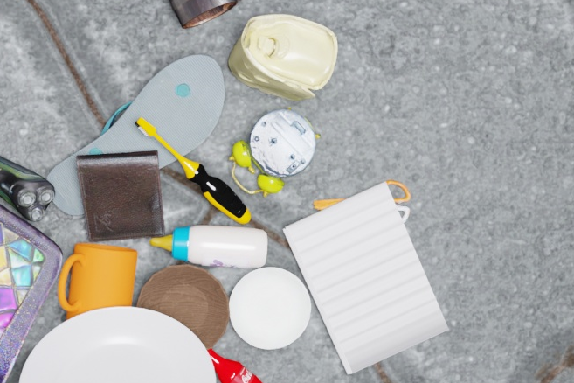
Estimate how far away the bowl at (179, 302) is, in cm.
101.4
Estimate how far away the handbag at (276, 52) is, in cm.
95.8
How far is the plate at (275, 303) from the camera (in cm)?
102.2
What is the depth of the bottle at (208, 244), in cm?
100.1
